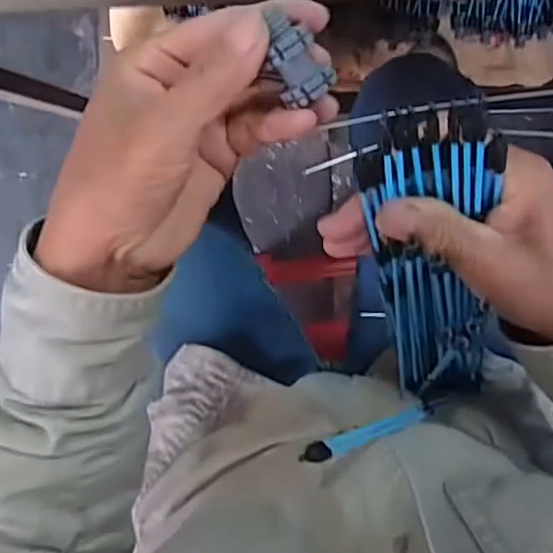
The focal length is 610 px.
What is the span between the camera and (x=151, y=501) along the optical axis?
0.468 meters

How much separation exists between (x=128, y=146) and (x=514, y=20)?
26.12 inches

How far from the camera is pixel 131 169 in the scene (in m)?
0.222

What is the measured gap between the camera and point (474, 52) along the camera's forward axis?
2.668 ft

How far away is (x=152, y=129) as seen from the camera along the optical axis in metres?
0.218

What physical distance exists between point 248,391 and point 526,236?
0.286 metres

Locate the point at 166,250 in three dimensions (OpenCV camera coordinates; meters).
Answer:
(-0.044, -0.013, 0.258)

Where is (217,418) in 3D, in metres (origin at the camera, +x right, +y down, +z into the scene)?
(-0.041, 0.100, 0.480)

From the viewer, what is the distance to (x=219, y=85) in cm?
21.8

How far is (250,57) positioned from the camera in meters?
0.217

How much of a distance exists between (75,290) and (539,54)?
766 mm

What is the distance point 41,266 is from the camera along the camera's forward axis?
0.242 meters

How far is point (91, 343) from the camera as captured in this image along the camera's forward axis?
0.253 metres

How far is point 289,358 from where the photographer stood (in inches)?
20.20

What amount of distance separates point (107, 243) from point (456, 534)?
7.14 inches

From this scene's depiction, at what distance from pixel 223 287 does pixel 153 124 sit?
31.6 centimetres

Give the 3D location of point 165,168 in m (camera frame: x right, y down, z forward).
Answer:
(-0.039, -0.041, 0.224)
